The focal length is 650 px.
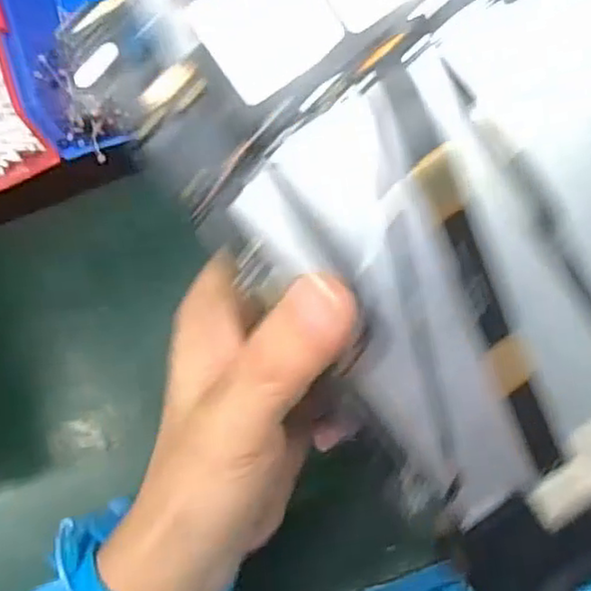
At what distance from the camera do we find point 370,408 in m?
0.206

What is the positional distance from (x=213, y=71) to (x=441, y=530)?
0.531 ft

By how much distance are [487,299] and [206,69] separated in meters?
0.110

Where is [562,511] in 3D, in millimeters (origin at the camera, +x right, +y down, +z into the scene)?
(91, 73, 202)

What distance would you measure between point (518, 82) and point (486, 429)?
0.111 m

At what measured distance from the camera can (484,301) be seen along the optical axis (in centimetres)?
19.9

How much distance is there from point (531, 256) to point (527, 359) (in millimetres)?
34

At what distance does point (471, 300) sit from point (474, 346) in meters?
0.016

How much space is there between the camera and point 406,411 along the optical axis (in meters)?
0.207

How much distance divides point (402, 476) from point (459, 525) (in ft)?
0.085

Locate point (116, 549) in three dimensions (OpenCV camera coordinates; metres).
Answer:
(-0.059, 0.090, 0.239)

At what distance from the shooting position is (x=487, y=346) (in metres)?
0.202

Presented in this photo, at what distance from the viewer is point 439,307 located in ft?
0.660

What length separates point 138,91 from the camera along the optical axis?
0.202 m

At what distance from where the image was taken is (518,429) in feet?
0.672

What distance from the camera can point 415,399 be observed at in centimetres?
20.6

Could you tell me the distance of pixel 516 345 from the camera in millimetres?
201

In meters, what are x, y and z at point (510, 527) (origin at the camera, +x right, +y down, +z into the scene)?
(0.074, 0.079, 0.207)
